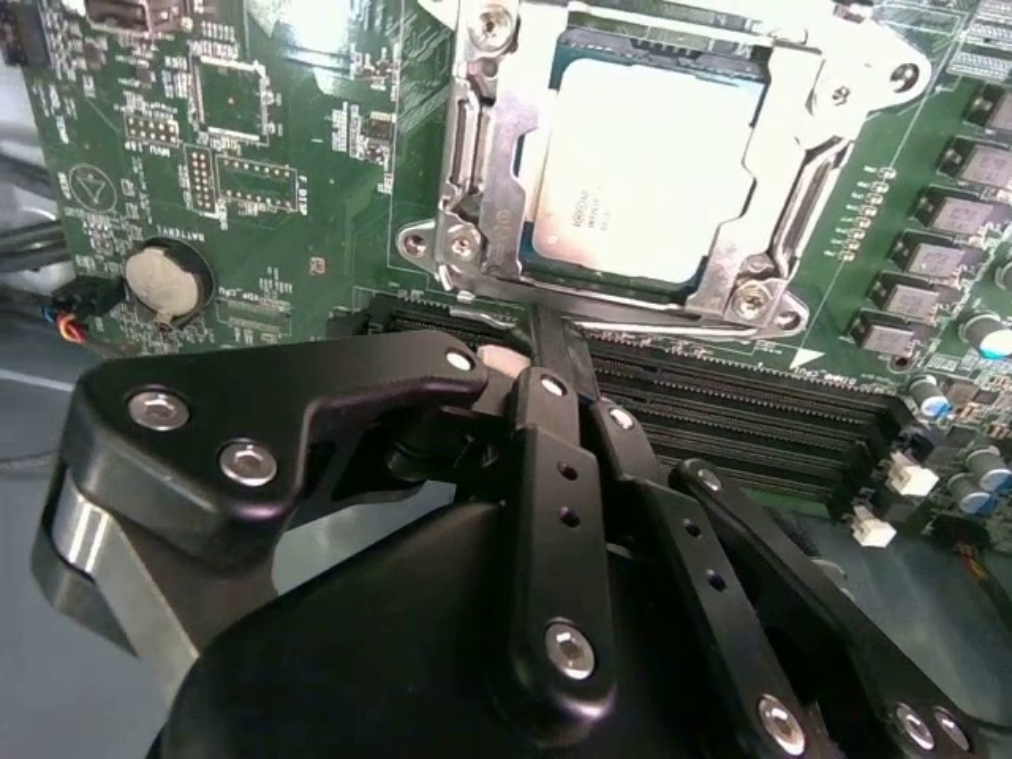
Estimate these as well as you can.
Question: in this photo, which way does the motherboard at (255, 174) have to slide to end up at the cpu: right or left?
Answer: Right.

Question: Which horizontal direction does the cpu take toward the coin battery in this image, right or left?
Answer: Left.

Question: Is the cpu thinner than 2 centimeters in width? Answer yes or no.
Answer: No.

